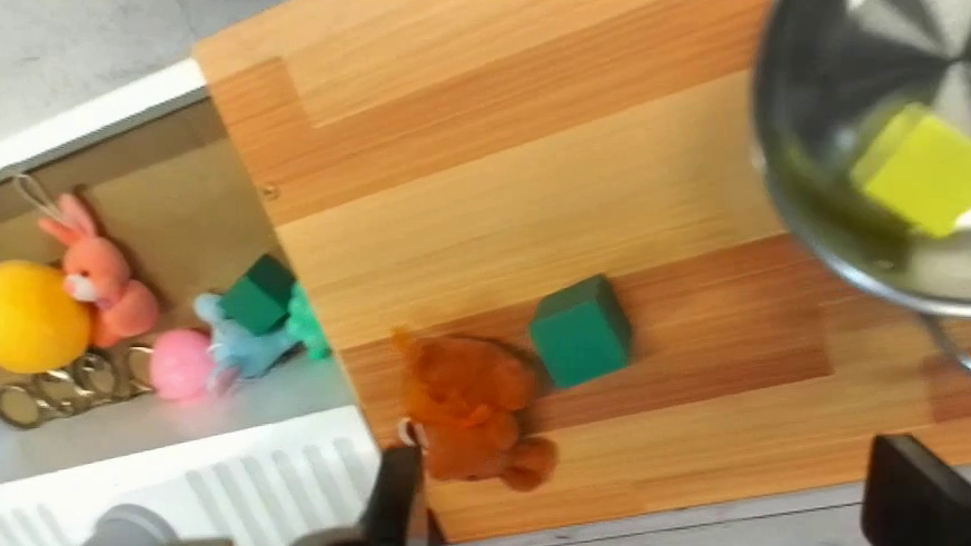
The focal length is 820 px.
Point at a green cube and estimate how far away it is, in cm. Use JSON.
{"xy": [582, 329], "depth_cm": 29.6}
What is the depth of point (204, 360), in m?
0.464
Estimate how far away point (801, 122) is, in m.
0.254
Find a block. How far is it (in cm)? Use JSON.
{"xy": [930, 170], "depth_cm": 24.2}
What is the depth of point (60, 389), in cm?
53.3
